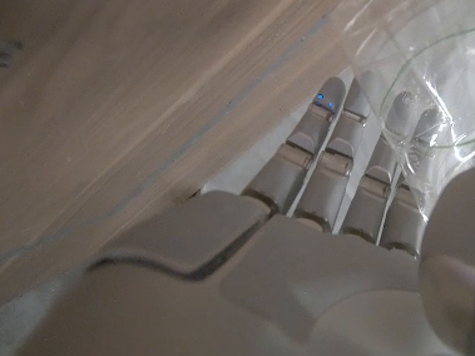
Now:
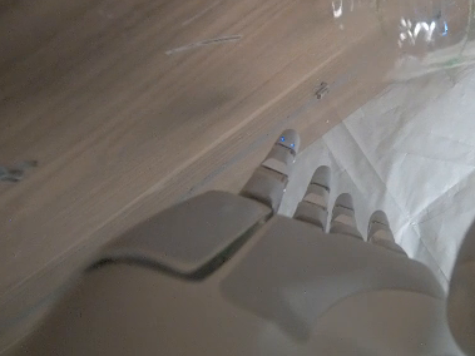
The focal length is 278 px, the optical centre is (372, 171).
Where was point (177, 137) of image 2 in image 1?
[192, 29]
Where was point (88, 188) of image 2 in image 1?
[109, 89]
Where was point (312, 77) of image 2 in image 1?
out of view
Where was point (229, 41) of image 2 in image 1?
out of view
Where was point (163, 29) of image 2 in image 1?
out of view
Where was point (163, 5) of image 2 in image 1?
out of view
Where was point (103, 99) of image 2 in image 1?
out of view
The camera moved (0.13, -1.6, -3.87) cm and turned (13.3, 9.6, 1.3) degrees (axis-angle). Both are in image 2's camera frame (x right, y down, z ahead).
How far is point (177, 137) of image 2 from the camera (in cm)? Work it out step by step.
In image 1: (192, 29)
Lens distortion: small, but non-square pixels can throw off triangulation
Estimated depth: about 20.4 cm
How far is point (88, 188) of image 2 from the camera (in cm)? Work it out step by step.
In image 1: (109, 89)
Lens distortion: small, but non-square pixels can throw off triangulation
Estimated depth: about 18.5 cm
